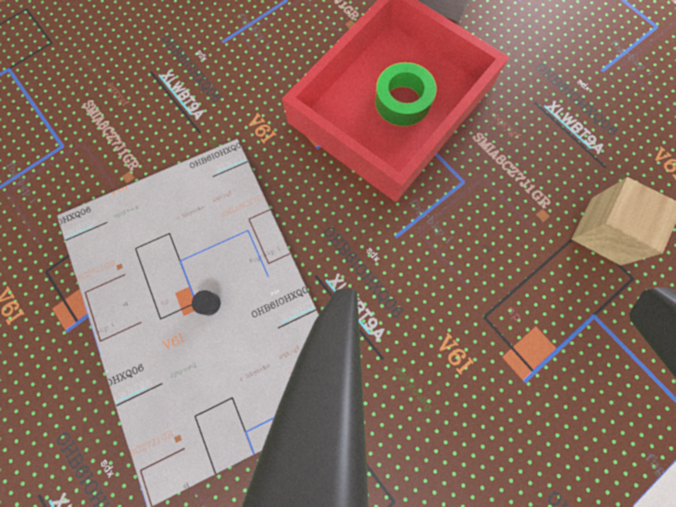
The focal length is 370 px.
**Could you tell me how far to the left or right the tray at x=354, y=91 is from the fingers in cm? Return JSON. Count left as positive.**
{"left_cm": 3.6}

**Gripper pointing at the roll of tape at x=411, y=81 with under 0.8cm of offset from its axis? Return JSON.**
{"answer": false}

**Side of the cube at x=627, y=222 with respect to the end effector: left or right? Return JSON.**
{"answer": "right"}

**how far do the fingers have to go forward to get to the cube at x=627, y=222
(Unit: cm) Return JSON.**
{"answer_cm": 15.0}

